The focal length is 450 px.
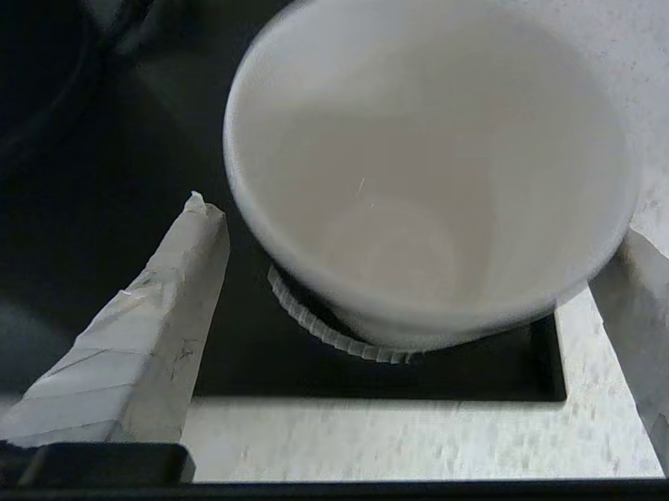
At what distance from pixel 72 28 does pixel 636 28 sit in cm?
28.8

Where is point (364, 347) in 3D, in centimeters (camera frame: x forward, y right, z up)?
(17.5, 1.2, -3.8)

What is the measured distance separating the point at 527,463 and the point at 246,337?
0.383ft

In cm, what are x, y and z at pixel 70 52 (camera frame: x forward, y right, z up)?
(20.4, -11.5, 8.7)

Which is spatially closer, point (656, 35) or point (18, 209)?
point (18, 209)

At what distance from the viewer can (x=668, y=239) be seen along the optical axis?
20.0cm

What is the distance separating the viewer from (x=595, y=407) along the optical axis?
0.557ft

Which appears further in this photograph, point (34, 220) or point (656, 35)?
point (656, 35)

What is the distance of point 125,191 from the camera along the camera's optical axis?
19.8 centimetres

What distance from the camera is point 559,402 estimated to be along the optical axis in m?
0.17

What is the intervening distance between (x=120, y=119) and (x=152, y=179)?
0.116ft

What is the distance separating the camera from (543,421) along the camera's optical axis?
0.552 ft

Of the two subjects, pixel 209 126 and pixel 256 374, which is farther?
pixel 209 126

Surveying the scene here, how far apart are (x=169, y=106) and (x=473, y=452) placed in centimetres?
19.7

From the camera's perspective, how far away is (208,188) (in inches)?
7.84

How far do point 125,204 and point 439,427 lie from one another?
0.513 feet

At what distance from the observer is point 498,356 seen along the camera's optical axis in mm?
175

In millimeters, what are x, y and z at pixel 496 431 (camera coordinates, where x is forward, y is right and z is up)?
(167, 62, -69)

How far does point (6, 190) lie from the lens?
0.20 meters

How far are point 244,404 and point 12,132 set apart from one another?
0.14 meters

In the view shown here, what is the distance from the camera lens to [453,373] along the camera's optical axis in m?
0.17
